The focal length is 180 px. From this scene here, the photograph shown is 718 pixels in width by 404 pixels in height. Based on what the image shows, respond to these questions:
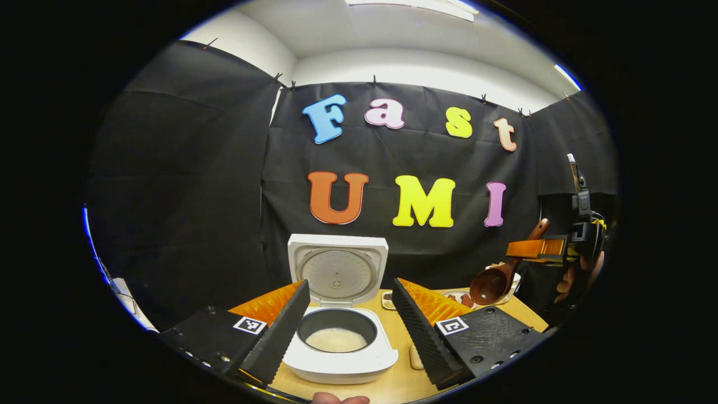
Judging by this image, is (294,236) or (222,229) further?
(222,229)

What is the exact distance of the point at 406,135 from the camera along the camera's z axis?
87.5 cm

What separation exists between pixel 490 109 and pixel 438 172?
718mm

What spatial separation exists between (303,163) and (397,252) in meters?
0.73

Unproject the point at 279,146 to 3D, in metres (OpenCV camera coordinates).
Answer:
(-0.442, -0.370, 0.893)

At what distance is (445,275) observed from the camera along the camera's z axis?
0.82 m

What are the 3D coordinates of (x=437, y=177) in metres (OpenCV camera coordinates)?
(0.418, -0.161, 0.871)

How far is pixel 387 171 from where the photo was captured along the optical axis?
894 mm

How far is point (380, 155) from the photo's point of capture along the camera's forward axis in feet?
2.94

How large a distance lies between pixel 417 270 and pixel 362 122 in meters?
0.95

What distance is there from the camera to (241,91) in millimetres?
583

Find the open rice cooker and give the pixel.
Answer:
[339, 342]

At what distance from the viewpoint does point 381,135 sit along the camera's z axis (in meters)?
0.89

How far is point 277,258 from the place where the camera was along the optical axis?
89.5 cm

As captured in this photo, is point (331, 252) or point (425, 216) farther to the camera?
point (425, 216)

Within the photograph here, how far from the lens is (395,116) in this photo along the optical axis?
0.87 metres

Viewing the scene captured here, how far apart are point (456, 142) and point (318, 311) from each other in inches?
42.13

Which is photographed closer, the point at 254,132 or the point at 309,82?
the point at 254,132
